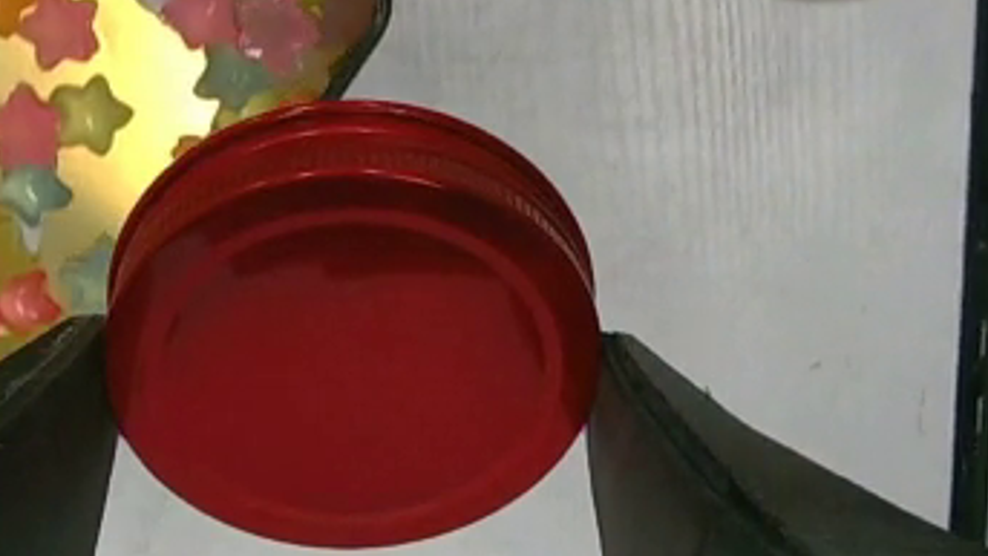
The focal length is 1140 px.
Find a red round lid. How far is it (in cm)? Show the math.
Pixel: (352, 324)
Edge pixels: (108, 324), (597, 324)
Span in pixels = 597 − 108 = 489 px
Physical span ≈ 5.9 cm
Depth = focal length × physical span ÷ span in pixels = 1140 × 5.9 ÷ 489 = 13.8 cm
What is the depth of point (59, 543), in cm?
12.4
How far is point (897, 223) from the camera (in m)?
0.318
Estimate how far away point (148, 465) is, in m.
0.146
